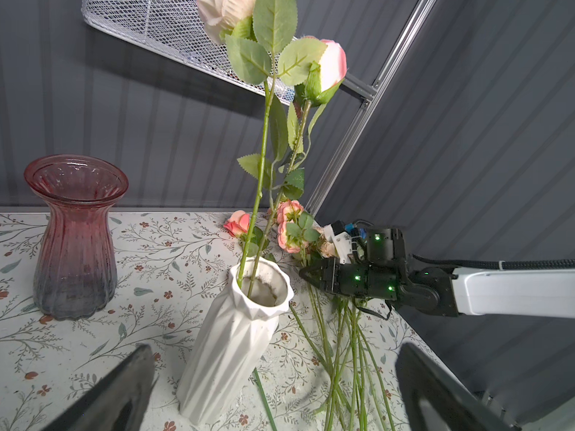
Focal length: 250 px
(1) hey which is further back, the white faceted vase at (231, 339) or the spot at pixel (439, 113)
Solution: Farther: the spot at pixel (439, 113)
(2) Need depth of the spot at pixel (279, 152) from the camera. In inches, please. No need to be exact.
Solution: Somewhere near 10 inches.
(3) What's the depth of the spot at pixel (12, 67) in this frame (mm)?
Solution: About 367 millimeters.
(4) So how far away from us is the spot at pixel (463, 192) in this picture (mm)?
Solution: 683 millimeters, roughly.
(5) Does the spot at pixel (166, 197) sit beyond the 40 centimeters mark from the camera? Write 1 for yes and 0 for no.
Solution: 1
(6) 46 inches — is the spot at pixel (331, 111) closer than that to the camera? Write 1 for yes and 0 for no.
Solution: 1
